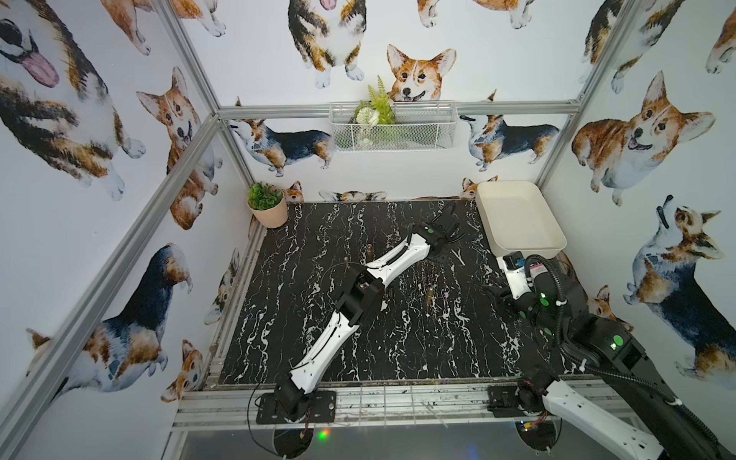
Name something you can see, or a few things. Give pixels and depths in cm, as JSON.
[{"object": "white wire basket", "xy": [381, 126], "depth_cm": 85.7}, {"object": "potted green plant", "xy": [267, 203], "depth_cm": 105.6}, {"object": "green fern with white flower", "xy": [380, 110], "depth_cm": 83.3}]
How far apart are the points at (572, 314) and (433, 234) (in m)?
0.35
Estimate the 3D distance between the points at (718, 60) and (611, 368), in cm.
66.2
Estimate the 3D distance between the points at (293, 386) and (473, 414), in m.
0.47
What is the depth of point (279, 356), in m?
0.84
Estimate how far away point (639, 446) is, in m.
0.50
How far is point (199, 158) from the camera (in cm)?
82.1
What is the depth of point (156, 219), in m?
0.65
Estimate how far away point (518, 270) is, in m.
0.57
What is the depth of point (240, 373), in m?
0.81
